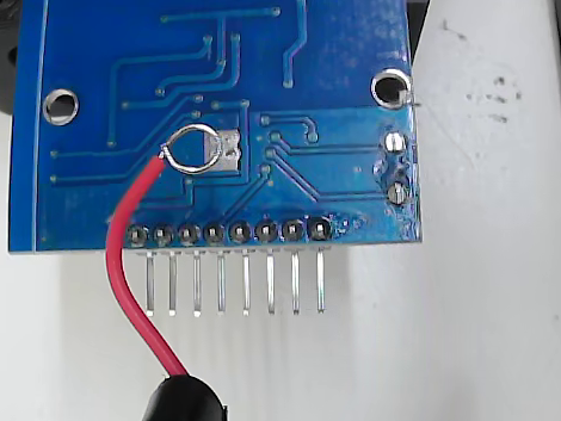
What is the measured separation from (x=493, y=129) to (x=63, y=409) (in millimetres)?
159

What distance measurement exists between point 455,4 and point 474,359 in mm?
113

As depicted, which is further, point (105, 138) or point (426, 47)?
point (426, 47)

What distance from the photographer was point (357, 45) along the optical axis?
0.567 ft

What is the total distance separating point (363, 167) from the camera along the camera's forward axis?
0.169 metres

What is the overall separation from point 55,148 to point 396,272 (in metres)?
0.112

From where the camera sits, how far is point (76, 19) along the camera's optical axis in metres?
0.177

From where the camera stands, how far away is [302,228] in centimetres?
16.7

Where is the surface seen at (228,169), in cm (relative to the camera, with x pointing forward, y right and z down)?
(17.0, -1.1, -0.8)

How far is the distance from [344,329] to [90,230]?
0.316ft

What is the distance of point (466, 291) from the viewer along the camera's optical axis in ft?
0.783

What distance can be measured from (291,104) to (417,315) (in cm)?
9.4

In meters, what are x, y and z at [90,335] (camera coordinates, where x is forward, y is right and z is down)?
(0.245, -0.058, 0.038)

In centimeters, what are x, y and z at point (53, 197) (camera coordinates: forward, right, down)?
(17.0, -4.9, -0.3)

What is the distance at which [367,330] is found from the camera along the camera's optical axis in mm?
239

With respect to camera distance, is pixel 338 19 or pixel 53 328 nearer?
pixel 338 19

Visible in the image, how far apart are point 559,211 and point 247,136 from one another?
11.6 centimetres

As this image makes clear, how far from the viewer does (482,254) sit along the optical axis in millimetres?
240

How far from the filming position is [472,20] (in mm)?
252

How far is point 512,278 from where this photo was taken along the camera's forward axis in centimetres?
23.8

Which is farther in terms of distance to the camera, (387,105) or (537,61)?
(537,61)
